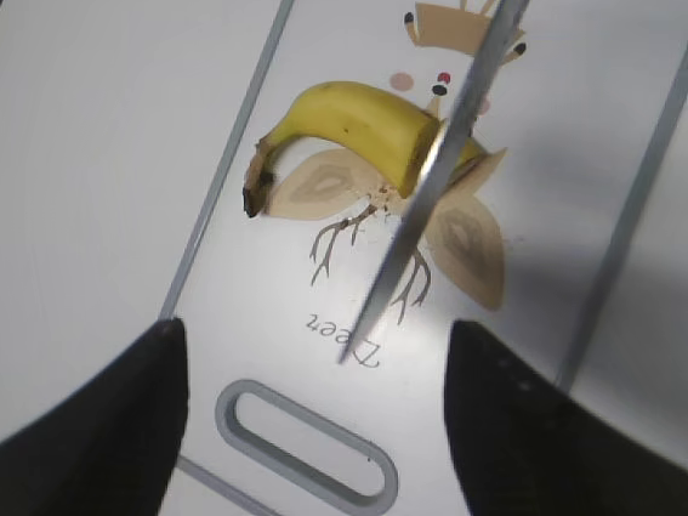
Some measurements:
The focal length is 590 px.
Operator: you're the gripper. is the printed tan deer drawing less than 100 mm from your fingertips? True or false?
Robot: False.
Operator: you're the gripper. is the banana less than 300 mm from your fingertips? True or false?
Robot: True.
